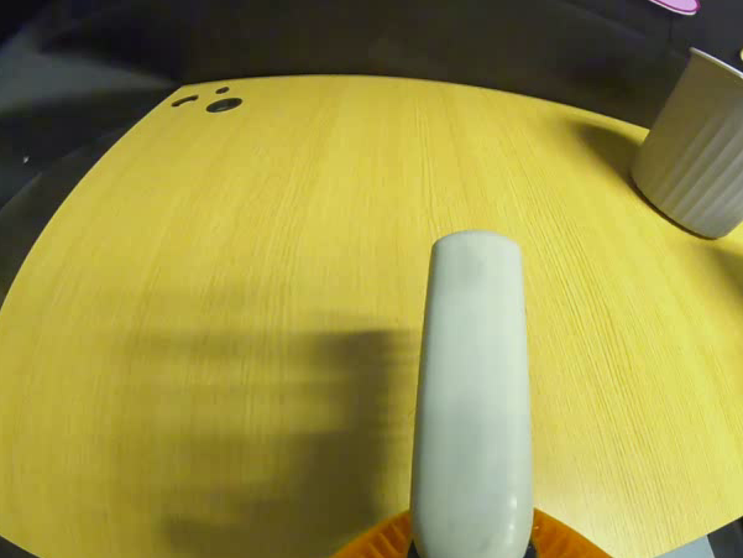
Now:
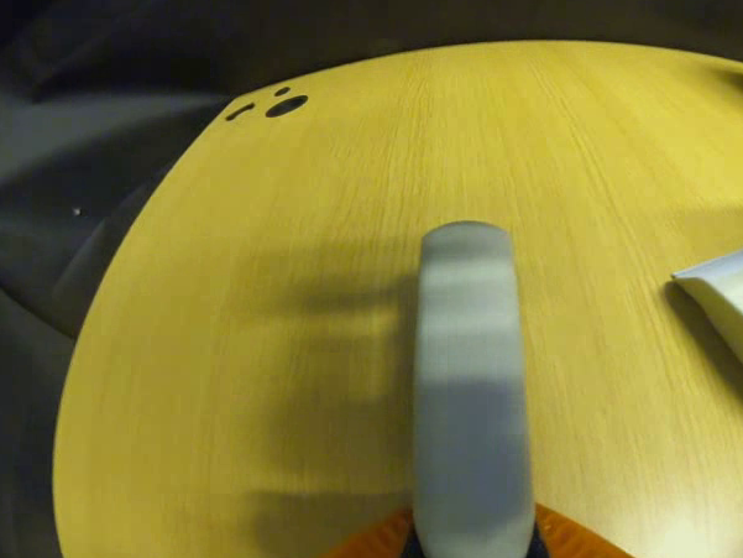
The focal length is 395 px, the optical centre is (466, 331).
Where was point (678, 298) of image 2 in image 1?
hidden
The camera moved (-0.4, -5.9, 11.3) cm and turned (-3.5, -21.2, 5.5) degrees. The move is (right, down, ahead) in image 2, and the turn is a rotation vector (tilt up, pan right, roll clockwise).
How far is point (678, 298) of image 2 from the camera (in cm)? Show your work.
In image 1: hidden, so can't triangulate
Depth by eye ≈ 18.8 cm
